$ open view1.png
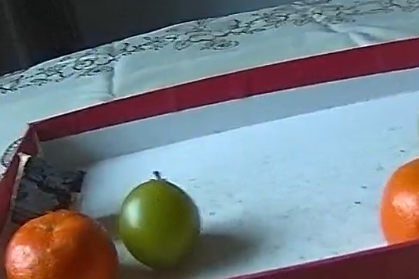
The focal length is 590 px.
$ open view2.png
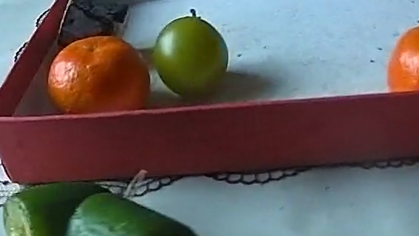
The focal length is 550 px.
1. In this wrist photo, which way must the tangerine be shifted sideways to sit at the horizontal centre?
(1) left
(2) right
(2) right
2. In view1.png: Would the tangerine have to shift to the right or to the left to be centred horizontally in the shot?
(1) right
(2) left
(1) right
